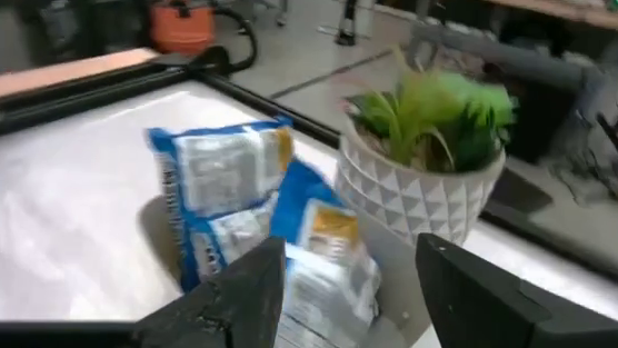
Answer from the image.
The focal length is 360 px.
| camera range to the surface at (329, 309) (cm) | 18.5 |
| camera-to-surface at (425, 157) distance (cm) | 25.4 |
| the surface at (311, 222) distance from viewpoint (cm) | 17.3 |
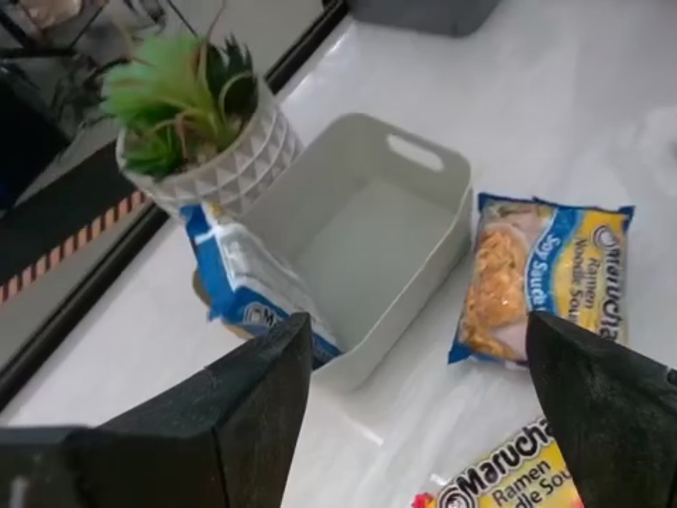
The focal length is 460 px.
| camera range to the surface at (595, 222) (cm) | 31.4 |
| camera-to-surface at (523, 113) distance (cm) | 42.3 |
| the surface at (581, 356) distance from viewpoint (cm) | 7.9 |
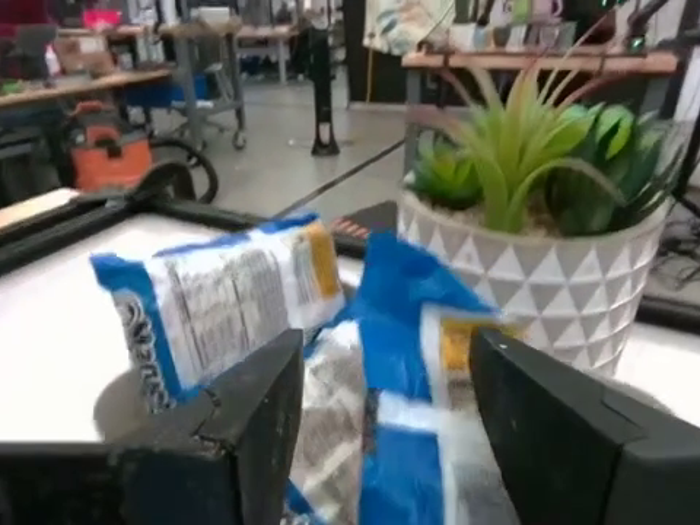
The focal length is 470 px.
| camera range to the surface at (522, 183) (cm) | 20.4 |
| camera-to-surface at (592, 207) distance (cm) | 20.2 |
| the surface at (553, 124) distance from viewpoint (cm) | 20.3 |
